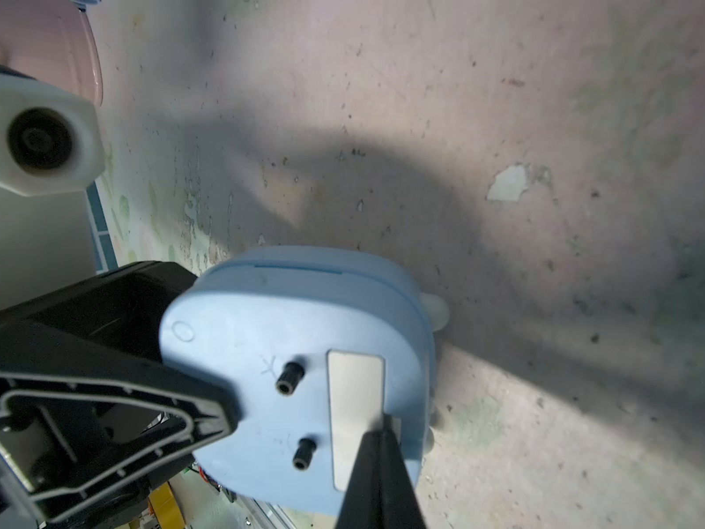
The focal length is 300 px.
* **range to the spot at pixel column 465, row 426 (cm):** 12
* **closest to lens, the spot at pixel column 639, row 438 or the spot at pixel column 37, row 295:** spot at pixel column 639, row 438
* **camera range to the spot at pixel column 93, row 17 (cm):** 29
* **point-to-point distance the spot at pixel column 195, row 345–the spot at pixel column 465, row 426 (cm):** 10
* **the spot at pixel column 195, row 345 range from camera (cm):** 9
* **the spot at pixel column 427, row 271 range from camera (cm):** 11
